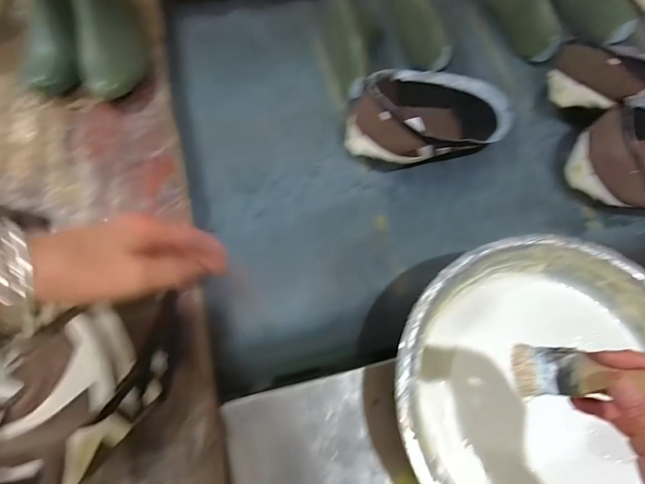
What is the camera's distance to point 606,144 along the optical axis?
500 mm

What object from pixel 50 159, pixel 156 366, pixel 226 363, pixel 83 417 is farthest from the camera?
pixel 50 159

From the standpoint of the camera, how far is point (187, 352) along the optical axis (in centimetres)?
47.9

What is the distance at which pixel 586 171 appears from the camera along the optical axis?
520mm

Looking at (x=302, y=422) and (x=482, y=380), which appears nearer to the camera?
(x=482, y=380)

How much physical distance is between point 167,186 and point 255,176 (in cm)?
12.6

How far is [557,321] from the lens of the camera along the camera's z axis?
432mm

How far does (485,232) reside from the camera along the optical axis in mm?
555

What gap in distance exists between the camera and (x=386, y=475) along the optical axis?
41.4 cm

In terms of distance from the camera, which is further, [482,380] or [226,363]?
[226,363]

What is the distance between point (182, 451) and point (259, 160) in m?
0.414

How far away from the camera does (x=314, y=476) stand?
42.9 cm

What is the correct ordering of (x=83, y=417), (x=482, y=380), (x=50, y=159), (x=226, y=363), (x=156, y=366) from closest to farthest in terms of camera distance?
1. (x=83, y=417)
2. (x=482, y=380)
3. (x=156, y=366)
4. (x=226, y=363)
5. (x=50, y=159)

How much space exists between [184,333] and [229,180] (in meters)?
0.246

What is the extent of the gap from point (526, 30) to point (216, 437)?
81.3 cm

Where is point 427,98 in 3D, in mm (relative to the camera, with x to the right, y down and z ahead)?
(201, -269, 700)

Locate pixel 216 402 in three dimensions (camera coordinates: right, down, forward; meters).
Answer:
(-0.120, 0.188, 0.458)

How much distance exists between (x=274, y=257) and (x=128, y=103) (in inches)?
13.79

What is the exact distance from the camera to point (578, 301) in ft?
1.397

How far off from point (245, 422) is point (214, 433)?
1.34 inches

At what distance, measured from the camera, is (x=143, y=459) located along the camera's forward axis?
432 millimetres

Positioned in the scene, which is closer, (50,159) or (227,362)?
(227,362)

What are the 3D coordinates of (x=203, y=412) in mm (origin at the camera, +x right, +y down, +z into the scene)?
(-132, 194, 447)
